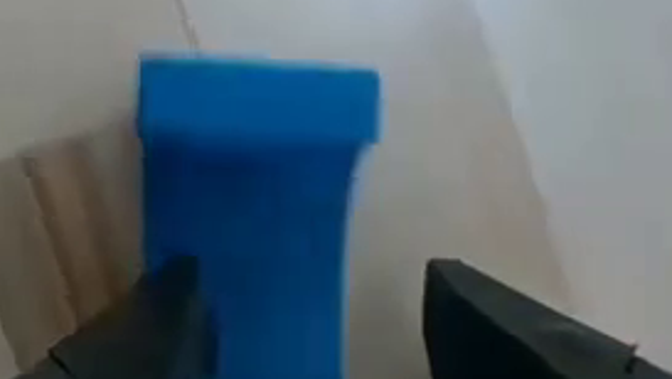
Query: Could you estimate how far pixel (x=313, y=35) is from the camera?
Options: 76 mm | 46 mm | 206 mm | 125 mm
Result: 125 mm
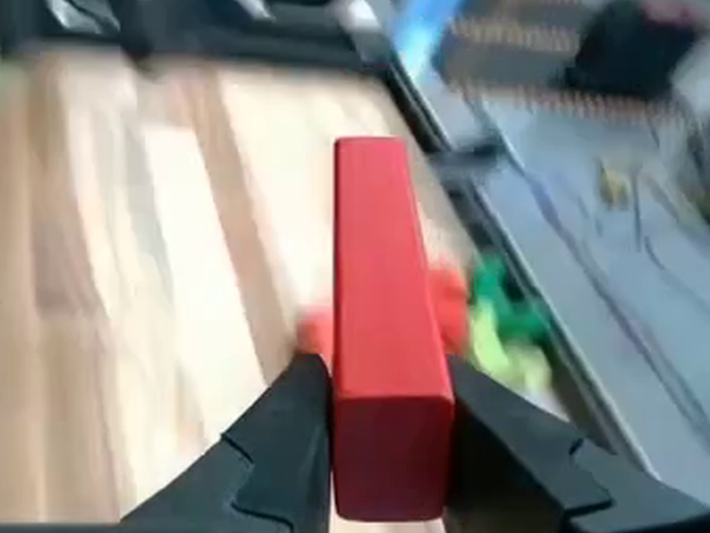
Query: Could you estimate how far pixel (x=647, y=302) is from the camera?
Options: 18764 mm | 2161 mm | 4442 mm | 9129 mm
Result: 2161 mm
